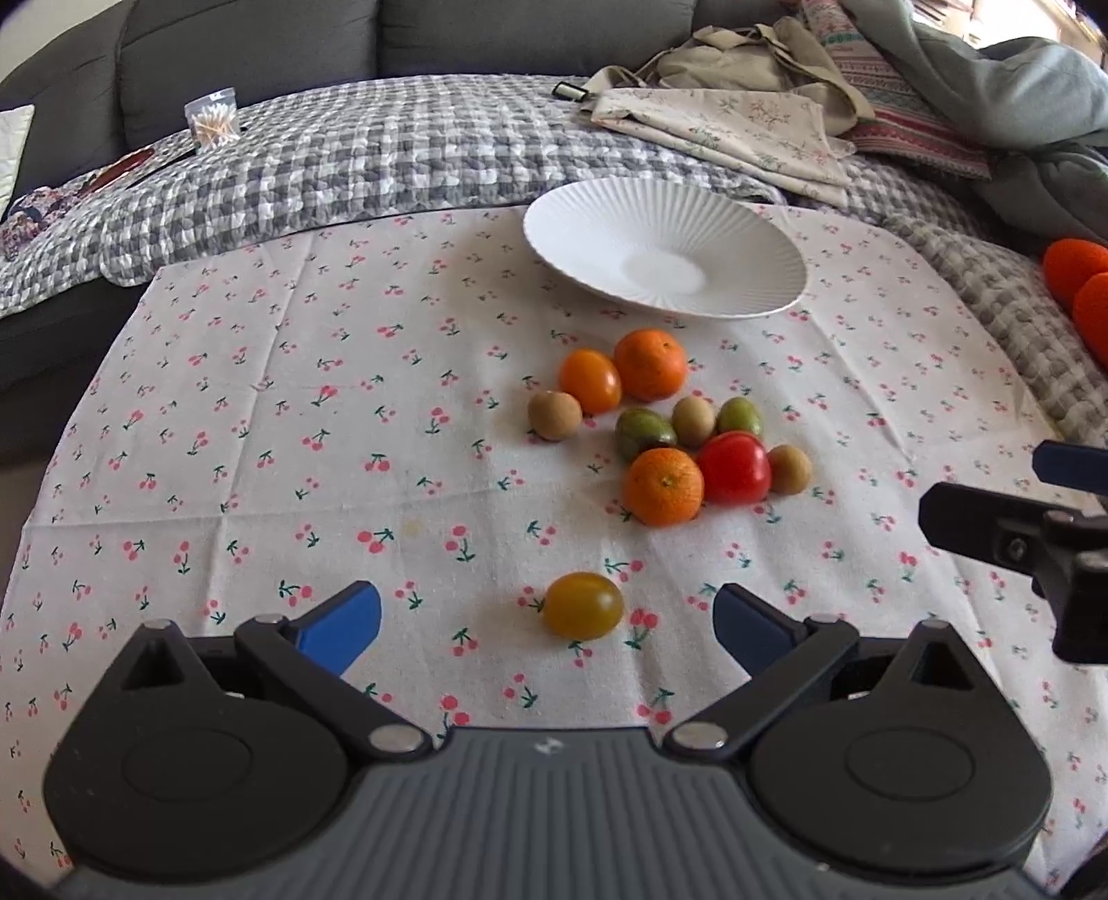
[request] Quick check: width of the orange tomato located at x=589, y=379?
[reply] approx. 39 mm
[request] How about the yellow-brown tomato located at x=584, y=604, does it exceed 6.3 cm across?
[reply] nope
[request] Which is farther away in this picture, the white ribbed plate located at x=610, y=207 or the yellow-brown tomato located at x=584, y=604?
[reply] the white ribbed plate
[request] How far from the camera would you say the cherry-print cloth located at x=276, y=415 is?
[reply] approx. 282 mm
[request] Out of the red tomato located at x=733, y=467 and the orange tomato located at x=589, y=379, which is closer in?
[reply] the red tomato
